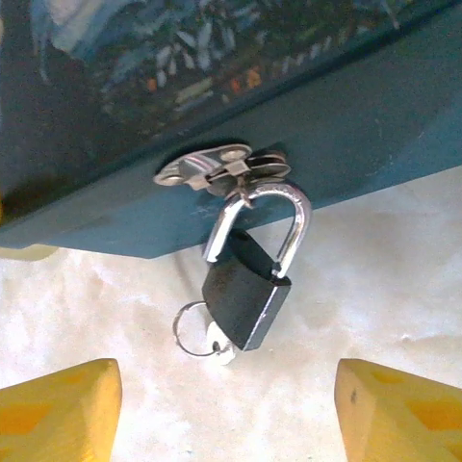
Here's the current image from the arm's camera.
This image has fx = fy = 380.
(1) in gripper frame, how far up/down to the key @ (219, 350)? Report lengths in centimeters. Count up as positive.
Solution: -3.0
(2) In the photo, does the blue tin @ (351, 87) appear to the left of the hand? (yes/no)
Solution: no
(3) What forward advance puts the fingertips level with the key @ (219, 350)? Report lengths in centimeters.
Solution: 4.2
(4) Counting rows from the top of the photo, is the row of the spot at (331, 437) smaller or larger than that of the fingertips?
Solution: larger
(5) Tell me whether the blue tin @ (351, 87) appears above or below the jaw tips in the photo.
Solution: above
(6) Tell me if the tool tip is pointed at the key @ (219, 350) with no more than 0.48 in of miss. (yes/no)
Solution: no
